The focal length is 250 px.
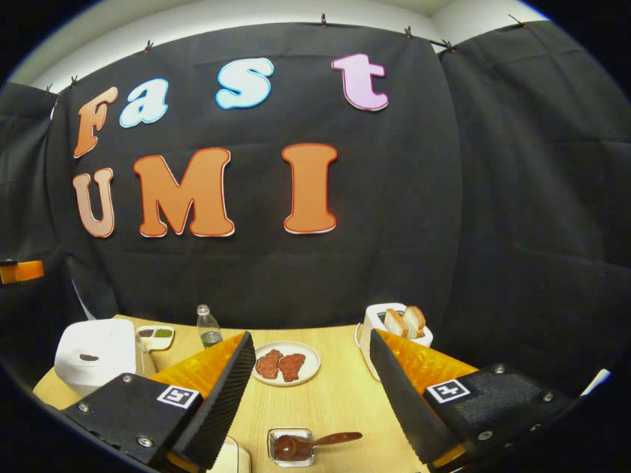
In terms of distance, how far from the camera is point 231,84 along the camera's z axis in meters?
0.604

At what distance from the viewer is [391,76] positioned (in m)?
0.645

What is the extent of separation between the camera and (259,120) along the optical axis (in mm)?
648

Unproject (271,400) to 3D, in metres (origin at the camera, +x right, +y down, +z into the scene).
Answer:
(-0.096, 0.425, 0.416)

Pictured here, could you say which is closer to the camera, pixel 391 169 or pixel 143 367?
pixel 143 367

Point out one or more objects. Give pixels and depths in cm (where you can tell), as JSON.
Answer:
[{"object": "toaster", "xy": [375, 321], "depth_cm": 51.8}, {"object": "wooden table", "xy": [342, 403], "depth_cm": 40.2}, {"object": "small clear container", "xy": [291, 448]}, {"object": "wooden spoon", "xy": [323, 441]}]

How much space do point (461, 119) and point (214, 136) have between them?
0.881 meters

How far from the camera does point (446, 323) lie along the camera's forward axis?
795 millimetres

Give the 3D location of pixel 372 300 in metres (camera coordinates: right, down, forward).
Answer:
(0.206, 0.259, 0.819)

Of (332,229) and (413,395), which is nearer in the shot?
(413,395)

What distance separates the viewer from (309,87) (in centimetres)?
63.5

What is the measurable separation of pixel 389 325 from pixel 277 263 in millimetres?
414

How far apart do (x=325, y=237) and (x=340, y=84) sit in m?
0.585

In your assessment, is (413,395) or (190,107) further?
(190,107)

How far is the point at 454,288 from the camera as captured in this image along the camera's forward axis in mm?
782

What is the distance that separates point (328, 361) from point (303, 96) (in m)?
0.897

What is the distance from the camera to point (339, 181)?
2.347 ft

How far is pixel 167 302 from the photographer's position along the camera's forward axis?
0.760 m
